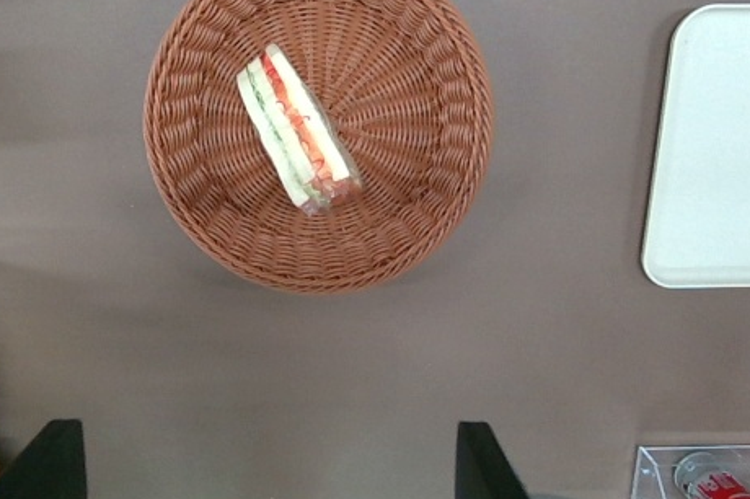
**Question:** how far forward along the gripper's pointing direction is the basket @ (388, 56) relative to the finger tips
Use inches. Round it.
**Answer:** about 16 in

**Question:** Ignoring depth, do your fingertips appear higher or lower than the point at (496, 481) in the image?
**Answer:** higher

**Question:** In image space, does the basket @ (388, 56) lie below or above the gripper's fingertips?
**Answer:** above

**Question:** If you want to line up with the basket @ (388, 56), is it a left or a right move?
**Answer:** right

